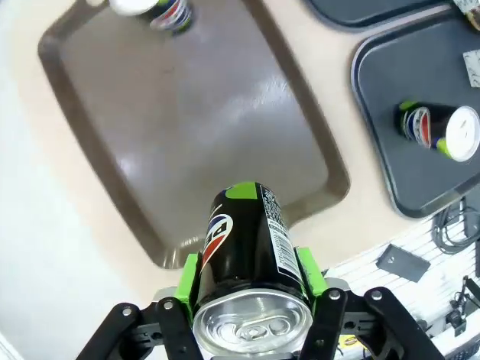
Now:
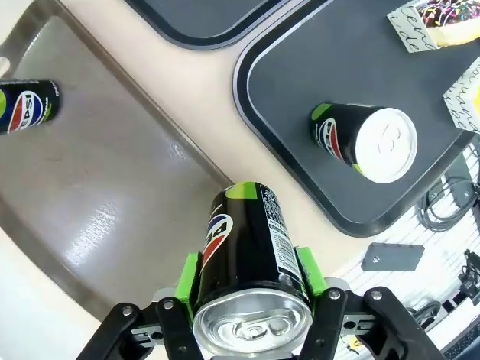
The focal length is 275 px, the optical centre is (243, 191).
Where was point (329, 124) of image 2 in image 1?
[421, 112]
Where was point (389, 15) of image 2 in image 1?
[464, 54]
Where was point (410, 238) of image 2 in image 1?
[420, 252]
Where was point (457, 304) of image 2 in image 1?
[439, 332]
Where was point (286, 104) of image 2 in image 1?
[382, 91]
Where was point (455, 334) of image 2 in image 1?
out of view
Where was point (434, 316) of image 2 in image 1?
hidden
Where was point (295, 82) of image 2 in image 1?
[393, 77]
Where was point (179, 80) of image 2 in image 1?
[309, 42]
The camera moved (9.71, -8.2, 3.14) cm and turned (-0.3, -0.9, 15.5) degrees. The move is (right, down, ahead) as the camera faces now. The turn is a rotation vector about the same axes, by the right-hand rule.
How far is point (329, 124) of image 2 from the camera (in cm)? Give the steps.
In image 1: (421, 112)
Lens distortion: too large to triangulate
Depth by eye ≈ 21.5 cm
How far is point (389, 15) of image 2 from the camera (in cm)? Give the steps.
In image 1: (464, 54)
Lens distortion: too large to triangulate
Depth by eye ≈ 23.1 cm
